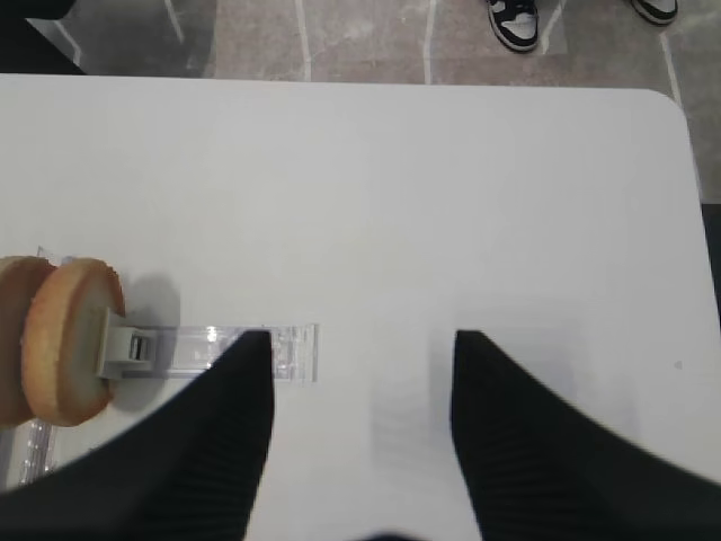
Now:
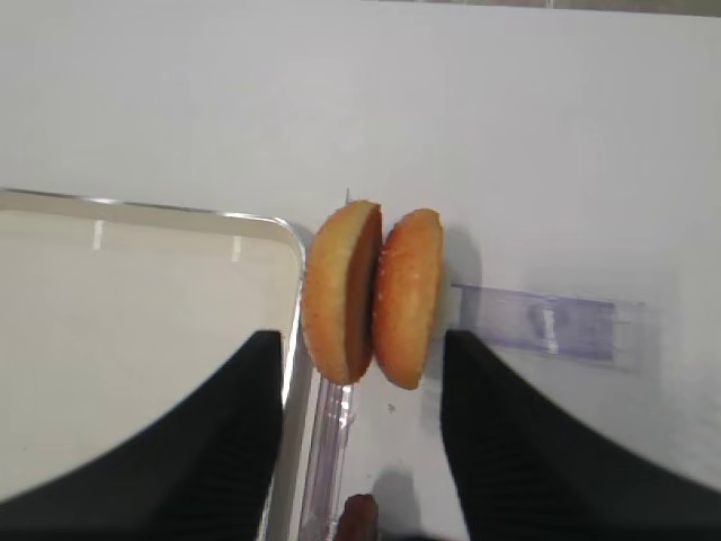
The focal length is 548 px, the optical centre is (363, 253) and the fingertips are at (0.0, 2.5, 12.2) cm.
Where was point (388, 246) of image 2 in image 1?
[35, 295]
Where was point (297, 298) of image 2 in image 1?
out of view
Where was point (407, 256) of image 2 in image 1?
[40, 301]
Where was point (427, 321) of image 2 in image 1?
[54, 358]
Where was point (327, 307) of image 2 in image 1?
out of view
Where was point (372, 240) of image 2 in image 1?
[22, 292]
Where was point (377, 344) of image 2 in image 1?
[21, 385]
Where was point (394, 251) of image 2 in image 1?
[35, 299]
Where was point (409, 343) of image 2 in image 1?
[39, 379]
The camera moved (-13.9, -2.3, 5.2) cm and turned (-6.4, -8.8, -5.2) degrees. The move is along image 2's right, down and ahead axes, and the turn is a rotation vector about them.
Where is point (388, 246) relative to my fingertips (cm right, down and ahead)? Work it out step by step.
In image 1: (35, 295)
Lens distortion: small
Corrected for the turn = (35, 295) rotated by (6.4, 8.8, 5.2) degrees = (141, 209)
Disparity in x = 141 - 388 = -247 px
Pixels from centre = 141 - 363 = -222 px
Depth = (focal length * move right - pixels from centre * move ahead) / disparity = (548 * (-13.9) - (-222) * 5.2) / (-247) = (-7617.2 - (-1154.4)) / (-247) = -6462.8 / (-247) = 26.2 cm
Right of the camera = (x - centre x) * depth / focal length = (388 - 363) * 26.2 / 548 = 1.2 cm
Down from the camera = (y - centre y) * depth / focal length = (246 - 253) * 26.2 / 548 = -0.3 cm
Offset = (right, down, depth) - fingertips = (1.2, -0.3, 26.2) - (0.0, 2.5, 12.2) = (1.2, -2.8, 14.0) cm
If I closed now, would that point be between the fingertips? no
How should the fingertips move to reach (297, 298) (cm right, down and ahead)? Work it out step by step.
In image 1: out of view, so can't triangulate
Estimated depth ≈ 32.5 cm
Right of the camera = (x - centre x) * depth / focal length = (297 - 363) * 32.5 / 548 = -3.9 cm
Down from the camera = (y - centre y) * depth / focal length = (298 - 253) * 32.5 / 548 = 2.7 cm
Offset = (right, down, depth) - fingertips = (-3.9, 2.7, 32.5) - (0.0, 2.5, 12.2) = (-3.9, 0.2, 20.3) cm
If I closed now, would that point be between the fingertips? no
